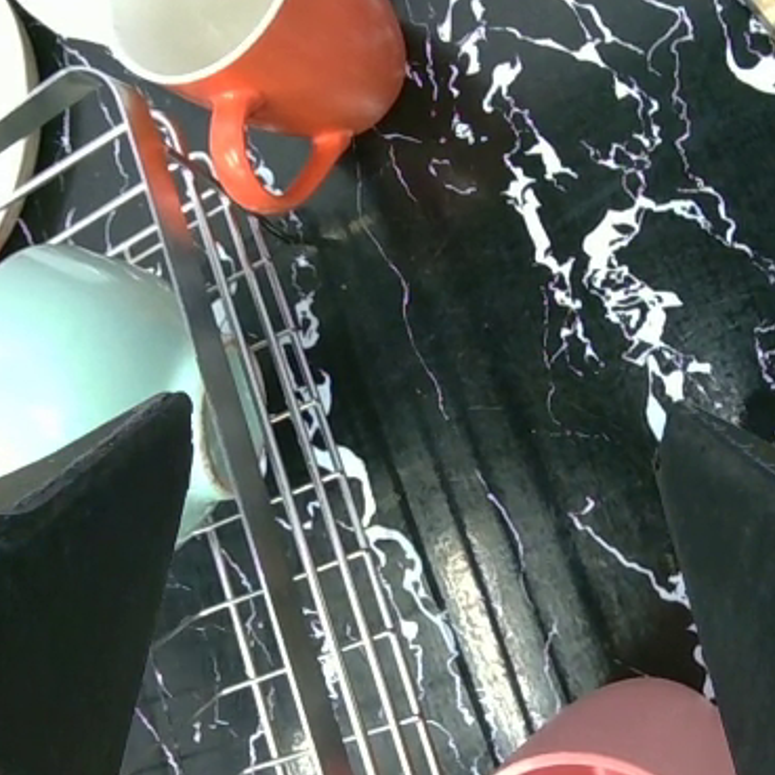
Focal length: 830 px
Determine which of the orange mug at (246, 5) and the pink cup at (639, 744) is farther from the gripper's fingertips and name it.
the orange mug
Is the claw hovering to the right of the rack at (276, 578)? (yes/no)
yes
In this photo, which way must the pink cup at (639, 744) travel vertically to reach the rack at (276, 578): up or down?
up
